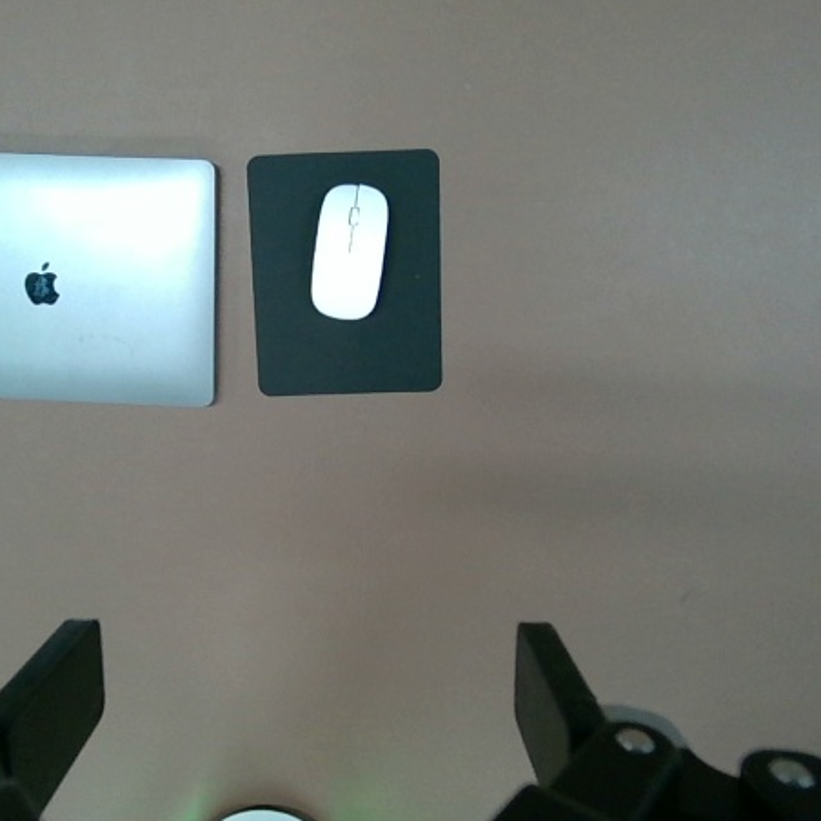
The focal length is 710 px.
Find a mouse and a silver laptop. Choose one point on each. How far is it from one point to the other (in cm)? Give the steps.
Mouse: pixel (353, 217), depth ≈ 58.8 cm
Silver laptop: pixel (39, 276), depth ≈ 60.9 cm
Difference in the image plane ≈ 27.7 cm
Depth difference = 60.9 - 58.8 = 2.1 cm
Total distance = √(difference in the image plane² + depth difference²) = √(27.7² + 2.1²) = 27.8 cm
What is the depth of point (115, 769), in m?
0.700
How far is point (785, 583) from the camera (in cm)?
66.3
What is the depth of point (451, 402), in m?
0.635
